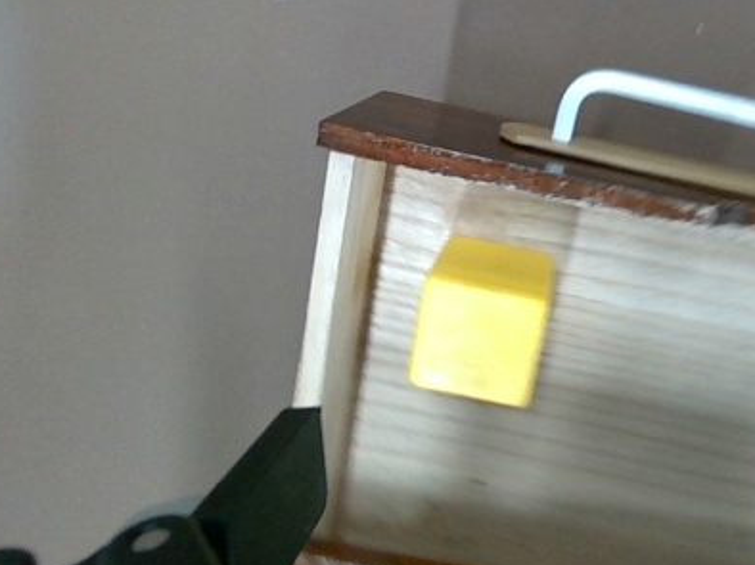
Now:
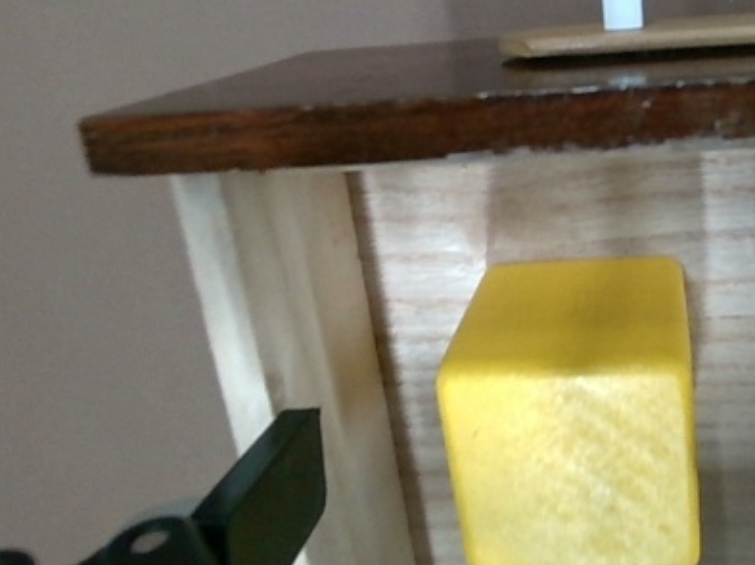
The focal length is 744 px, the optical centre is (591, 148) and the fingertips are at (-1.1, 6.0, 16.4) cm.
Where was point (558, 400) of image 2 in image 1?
[483, 305]
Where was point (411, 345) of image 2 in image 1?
[390, 267]
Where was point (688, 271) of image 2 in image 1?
[557, 264]
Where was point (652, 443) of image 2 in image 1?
[522, 336]
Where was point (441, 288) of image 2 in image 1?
[419, 239]
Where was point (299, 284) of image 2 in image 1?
[358, 217]
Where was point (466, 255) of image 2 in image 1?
[440, 225]
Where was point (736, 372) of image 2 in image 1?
[569, 327]
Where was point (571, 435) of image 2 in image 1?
[483, 324]
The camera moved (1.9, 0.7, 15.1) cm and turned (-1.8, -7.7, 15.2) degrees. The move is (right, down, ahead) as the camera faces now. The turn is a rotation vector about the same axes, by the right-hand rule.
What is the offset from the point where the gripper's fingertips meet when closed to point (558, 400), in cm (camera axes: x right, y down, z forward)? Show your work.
Match in image 1: (483, 305)
Lens distortion: small
Without the rotation = (483, 305) rotated by (1.8, 7.7, -15.2) degrees = (624, 289)
Disparity in y = 289 - 400 = -111 px
Pixels from centre = 289 - 148 = 141 px
Depth = (focal length * move down - pixels from centre * move ahead) / disparity = (744 * 0.7 - 141 * 15.1) / (-111) = (520.8 - 2129.1) / (-111) = -1608.3 / (-111) = 14.5 cm
Right of the camera = (x - centre x) * depth / focal length = (558 - 591) * 14.5 / 744 = -0.6 cm
Down from the camera = (y - centre y) * depth / focal length = (400 - 148) * 14.5 / 744 = 4.9 cm
From the fingertips = (right, down, depth) - fingertips = (-0.6, 4.9, 14.5) - (-1.1, 6.0, 16.4) = (0.5, -1.1, -1.9) cm
Between the fingers? maybe
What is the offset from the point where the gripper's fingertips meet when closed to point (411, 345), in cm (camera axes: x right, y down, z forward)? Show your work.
Match in image 1: (390, 267)
Lens distortion: small
Without the rotation = (390, 267) rotated by (1.8, 7.7, -15.2) degrees = (527, 275)
Disparity in x = 527 - 411 = 116 px
Pixels from centre = 527 - 591 = -64 px
Depth = (focal length * move right - pixels from centre * move ahead) / disparity = (744 * 1.9 - (-64) * 15.1) / 116 = (1413.6 - (-966.4)) / 116 = 2380 / 116 = 20.5 cm
Right of the camera = (x - centre x) * depth / focal length = (411 - 591) * 20.5 / 744 = -5.0 cm
Down from the camera = (y - centre y) * depth / focal length = (345 - 148) * 20.5 / 744 = 5.4 cm
From the fingertips = (right, down, depth) - fingertips = (-5.0, 5.4, 20.5) - (-1.1, 6.0, 16.4) = (-3.9, -0.6, 4.1) cm
Between the fingers? no
